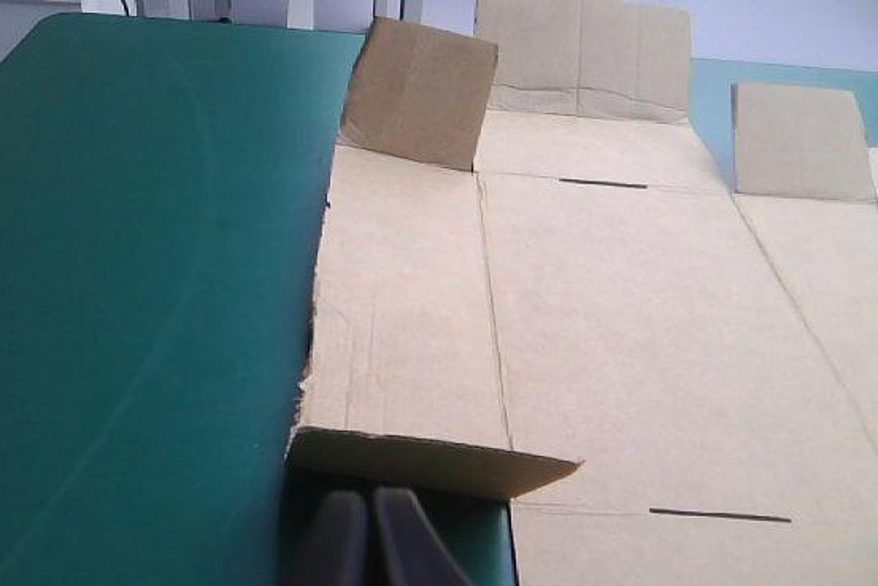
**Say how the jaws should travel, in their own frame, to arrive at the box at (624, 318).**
0.150 meters to the right, then 0.074 meters down, then 0.322 meters forward

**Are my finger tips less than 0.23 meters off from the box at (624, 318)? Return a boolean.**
False

